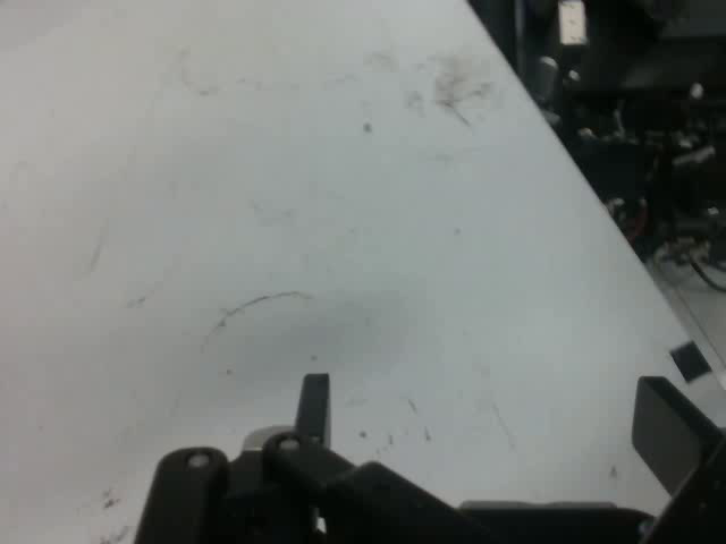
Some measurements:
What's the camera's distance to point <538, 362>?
Close to 34.2 cm.
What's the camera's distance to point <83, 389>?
Close to 36.2 cm.
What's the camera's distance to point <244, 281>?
Close to 36.3 cm.
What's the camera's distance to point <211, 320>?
Close to 36.1 cm.
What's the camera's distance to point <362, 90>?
Close to 37.2 cm.
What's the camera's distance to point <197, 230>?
Close to 36.9 cm.
